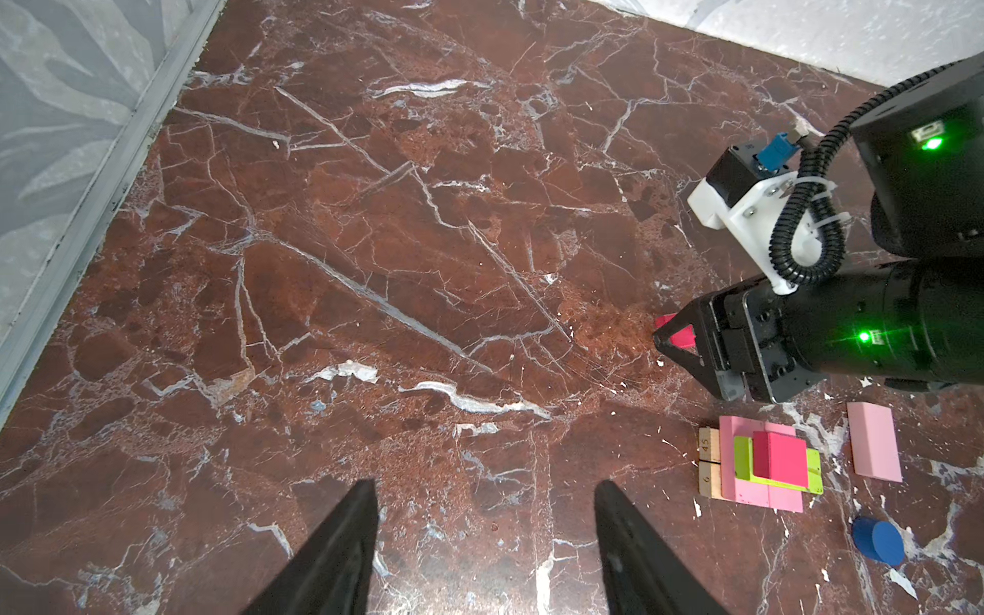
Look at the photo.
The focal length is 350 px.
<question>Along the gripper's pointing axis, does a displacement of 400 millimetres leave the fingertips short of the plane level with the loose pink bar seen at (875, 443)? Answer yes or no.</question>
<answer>no</answer>
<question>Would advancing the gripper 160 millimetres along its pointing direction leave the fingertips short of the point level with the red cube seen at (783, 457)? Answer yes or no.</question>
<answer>no</answer>
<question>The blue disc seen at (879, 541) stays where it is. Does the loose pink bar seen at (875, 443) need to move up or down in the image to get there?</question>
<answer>down</answer>
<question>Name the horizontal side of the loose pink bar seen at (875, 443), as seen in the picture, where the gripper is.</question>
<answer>left</answer>
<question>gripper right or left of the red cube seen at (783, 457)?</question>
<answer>left</answer>
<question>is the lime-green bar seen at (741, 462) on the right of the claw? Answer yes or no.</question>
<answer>yes</answer>
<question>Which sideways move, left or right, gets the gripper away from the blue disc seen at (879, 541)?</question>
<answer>left</answer>
